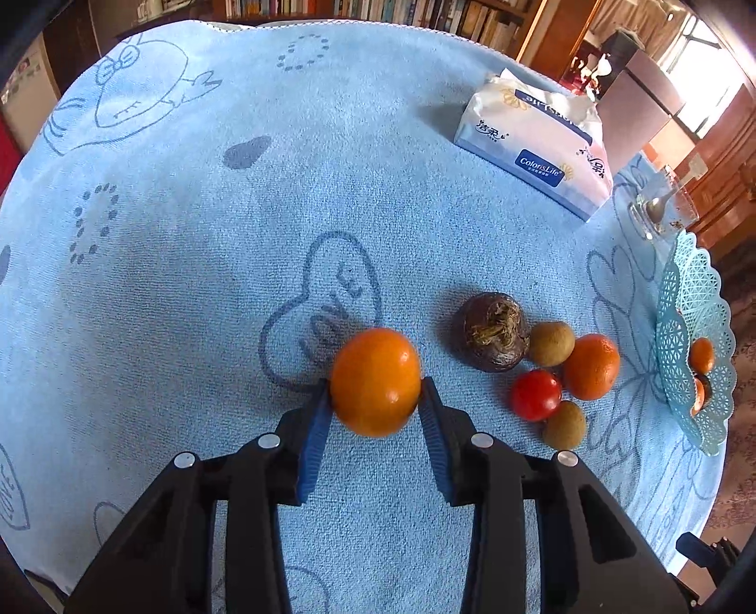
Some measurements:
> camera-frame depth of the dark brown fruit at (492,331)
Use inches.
~4.8 inches
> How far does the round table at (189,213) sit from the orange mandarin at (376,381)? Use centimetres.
~14.2 centimetres
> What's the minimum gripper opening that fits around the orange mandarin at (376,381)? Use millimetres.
~37 millimetres
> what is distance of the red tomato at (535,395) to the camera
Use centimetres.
~12.0 centimetres
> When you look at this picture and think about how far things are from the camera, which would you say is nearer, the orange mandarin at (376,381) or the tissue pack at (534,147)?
the orange mandarin
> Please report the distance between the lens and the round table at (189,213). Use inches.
~5.5 inches
